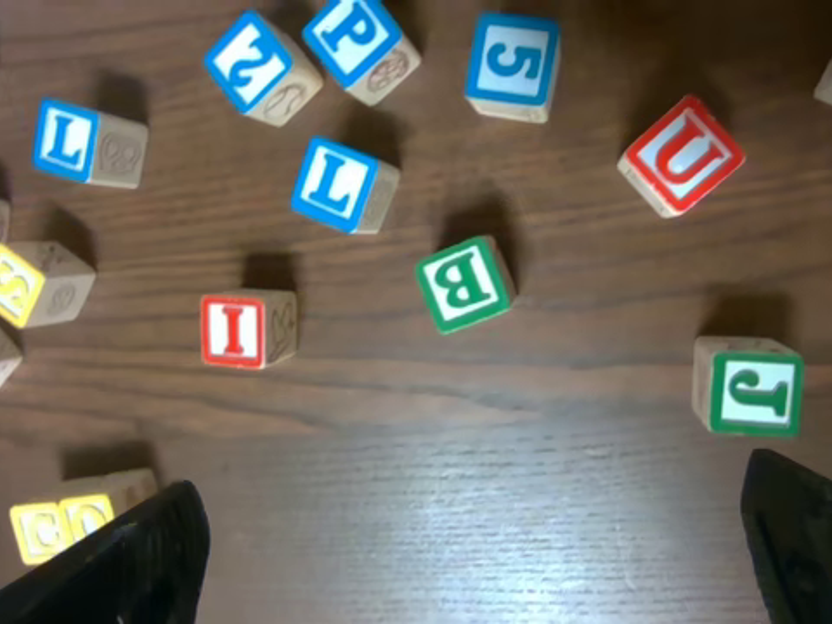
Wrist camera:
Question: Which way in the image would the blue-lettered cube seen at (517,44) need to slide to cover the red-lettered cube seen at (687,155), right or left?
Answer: right

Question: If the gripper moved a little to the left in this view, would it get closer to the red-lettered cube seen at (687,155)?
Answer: no

